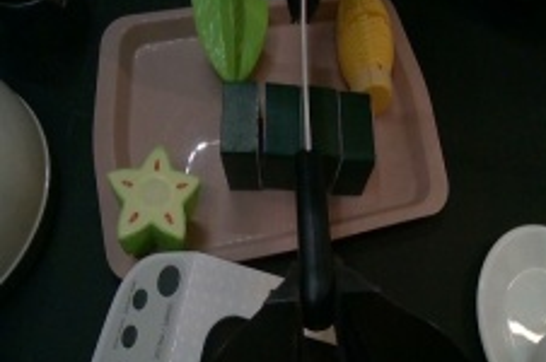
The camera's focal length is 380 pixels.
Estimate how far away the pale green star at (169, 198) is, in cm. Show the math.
Physical size ≈ 4.0 cm
Edge pixels: (122, 207), (196, 194)
Size in pixels = √((196 − 122)² + (207 − 194)²) = 75 px
Distance from the camera = focal length × physical size ÷ size in pixels = 380 × 4.0 ÷ 75 = 20.3 cm
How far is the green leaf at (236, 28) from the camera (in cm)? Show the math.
Physical size ≈ 4.8 cm
Edge pixels: (196, 28), (264, 28)
Size in pixels = 264 − 196 = 68 px
Distance from the camera = focal length × physical size ÷ size in pixels = 380 × 4.8 ÷ 68 = 26.8 cm
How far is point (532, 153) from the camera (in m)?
0.291
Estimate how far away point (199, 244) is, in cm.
23.9
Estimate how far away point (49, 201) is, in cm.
23.0
